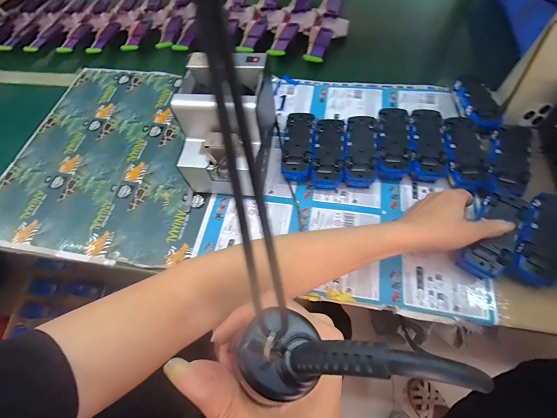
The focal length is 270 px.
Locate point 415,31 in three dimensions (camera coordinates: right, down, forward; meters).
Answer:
(0.414, -0.537, 0.827)

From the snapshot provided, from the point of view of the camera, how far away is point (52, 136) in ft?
1.932

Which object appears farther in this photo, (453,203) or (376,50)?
(376,50)

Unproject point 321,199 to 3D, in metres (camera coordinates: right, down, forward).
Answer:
(0.073, -0.016, 0.460)

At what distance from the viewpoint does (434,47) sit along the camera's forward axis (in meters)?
0.841

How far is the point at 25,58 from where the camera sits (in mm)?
761

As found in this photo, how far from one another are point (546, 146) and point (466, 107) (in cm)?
13.8

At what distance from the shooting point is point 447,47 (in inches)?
32.69

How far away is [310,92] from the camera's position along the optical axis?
1.906 ft

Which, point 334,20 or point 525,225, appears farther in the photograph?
point 334,20

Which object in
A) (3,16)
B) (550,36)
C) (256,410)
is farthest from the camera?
(3,16)

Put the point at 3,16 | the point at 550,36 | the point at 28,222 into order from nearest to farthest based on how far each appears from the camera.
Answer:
the point at 550,36, the point at 28,222, the point at 3,16

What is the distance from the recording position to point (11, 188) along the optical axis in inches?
20.99

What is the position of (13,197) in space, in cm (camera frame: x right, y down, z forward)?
(-51.5, -2.2, 53.2)

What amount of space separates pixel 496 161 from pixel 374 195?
0.189 meters

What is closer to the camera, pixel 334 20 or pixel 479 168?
pixel 479 168

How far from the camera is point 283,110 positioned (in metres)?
0.558

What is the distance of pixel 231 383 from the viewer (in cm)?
13.7

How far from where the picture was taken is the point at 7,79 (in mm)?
713

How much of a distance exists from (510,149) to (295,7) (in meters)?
0.584

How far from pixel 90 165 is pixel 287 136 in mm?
393

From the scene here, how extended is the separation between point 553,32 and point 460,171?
0.230 metres

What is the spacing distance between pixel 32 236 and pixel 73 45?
21.24 inches
